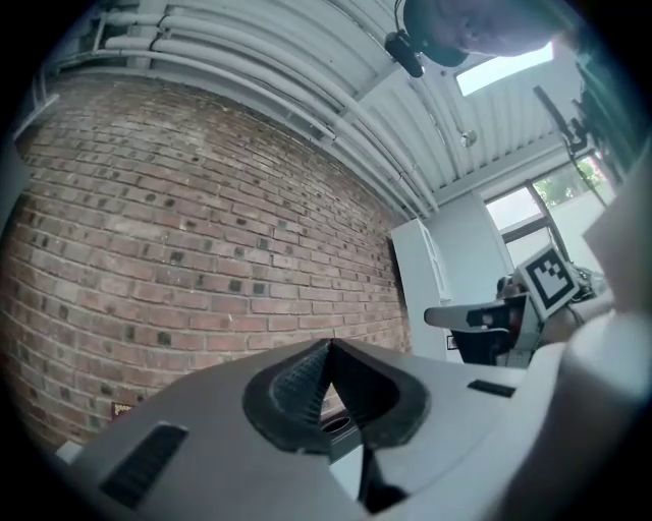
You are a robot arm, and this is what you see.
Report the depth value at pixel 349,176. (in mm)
1270 mm

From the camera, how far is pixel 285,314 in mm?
530 mm

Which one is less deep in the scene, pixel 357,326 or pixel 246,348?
pixel 246,348

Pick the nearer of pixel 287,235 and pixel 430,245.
pixel 287,235

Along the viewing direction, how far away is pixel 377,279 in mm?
999 mm

